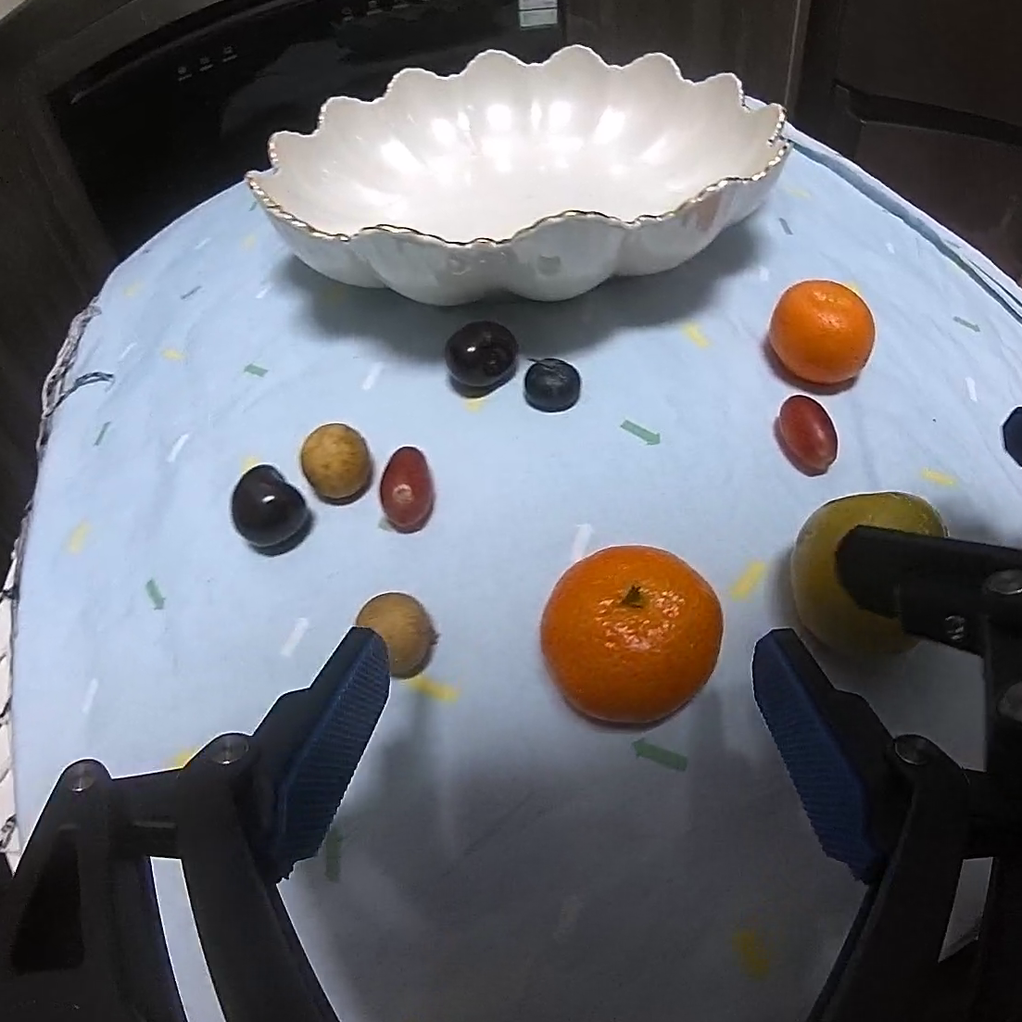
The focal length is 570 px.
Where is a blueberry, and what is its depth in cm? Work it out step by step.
Pixel: (551, 385)
Edges: (523, 385), (581, 385)
Apparent span = 581 - 523 = 58 px
Actual span ≈ 2.1 cm
Depth = focal length × actual span / apparent span = 570 × 2.1 / 58 = 20.6 cm
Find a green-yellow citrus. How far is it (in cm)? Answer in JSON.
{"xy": [821, 568], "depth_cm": 13.2}
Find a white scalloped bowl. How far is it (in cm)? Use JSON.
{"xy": [522, 161], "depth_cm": 32.8}
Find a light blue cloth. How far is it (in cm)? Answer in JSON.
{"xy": [485, 828], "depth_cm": 12.8}
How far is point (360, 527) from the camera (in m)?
0.184
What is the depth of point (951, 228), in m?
0.718
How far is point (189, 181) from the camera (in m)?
0.474
